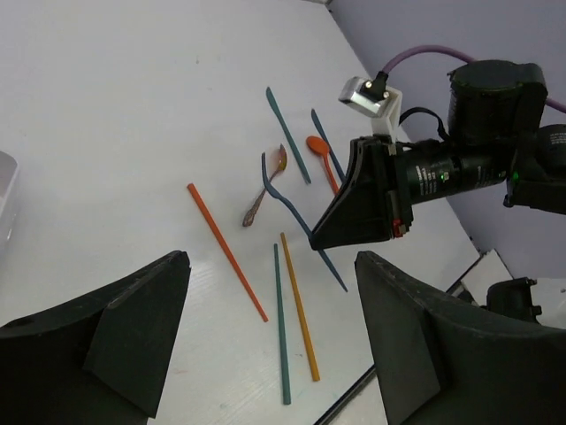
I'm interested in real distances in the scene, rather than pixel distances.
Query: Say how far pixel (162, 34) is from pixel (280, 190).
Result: Around 288 mm.
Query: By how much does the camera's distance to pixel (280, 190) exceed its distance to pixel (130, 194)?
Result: 126 mm, approximately.
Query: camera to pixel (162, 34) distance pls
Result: It's 504 mm away.
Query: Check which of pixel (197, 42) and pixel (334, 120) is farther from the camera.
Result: Pixel (334, 120) is the more distant one.
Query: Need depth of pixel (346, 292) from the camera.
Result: The camera is 491 mm from pixel (346, 292).
